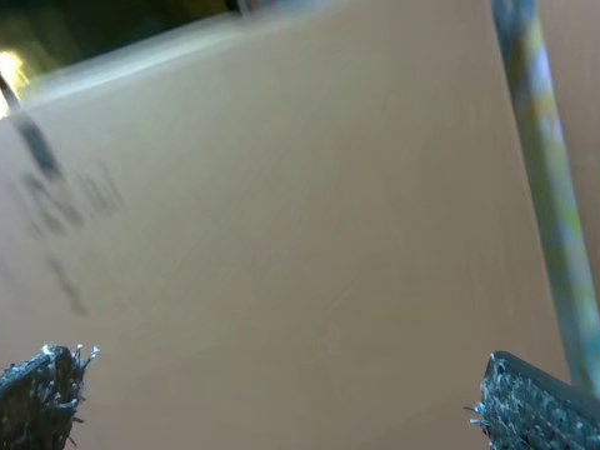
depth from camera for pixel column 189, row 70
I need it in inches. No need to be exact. 18 in.
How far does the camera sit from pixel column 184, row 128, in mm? 475 mm.
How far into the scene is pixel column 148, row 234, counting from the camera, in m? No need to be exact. 0.49 m.
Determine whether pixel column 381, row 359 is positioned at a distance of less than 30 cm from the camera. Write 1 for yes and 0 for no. 0
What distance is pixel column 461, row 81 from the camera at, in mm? 543 mm.
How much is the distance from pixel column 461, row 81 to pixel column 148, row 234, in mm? 451 mm.
